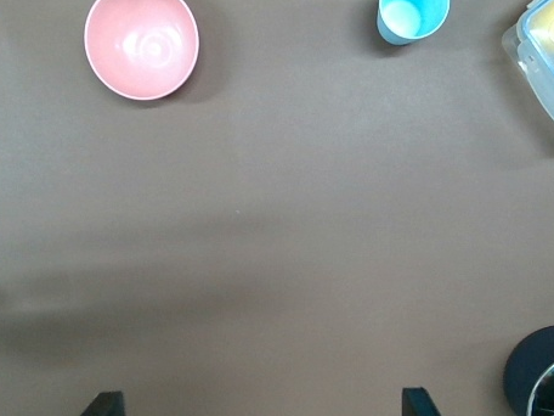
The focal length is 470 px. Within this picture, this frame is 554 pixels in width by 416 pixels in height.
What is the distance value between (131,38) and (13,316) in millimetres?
416

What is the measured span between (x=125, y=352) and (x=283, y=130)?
38.0 cm

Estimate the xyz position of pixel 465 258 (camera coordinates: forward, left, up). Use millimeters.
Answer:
(621, -255, -68)

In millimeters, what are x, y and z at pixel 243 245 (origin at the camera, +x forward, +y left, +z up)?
(635, 44, -50)

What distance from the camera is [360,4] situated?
58.8 centimetres

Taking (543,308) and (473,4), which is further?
(543,308)

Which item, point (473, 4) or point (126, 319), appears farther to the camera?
point (126, 319)

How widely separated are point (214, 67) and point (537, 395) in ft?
1.92

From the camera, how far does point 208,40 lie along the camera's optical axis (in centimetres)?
60.4

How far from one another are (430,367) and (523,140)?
13.10 inches

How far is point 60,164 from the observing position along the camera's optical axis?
63.5 cm

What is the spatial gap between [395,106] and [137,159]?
34.3 cm

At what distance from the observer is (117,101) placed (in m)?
0.62

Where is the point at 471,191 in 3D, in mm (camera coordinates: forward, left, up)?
(610, -257, 22)

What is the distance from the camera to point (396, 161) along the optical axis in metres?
0.61

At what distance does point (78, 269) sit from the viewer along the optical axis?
0.65 meters

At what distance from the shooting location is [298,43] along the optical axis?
598mm

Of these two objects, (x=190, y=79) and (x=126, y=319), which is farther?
(x=126, y=319)

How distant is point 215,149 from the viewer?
621 mm

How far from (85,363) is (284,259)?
1.060 ft

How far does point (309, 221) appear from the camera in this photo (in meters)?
0.63
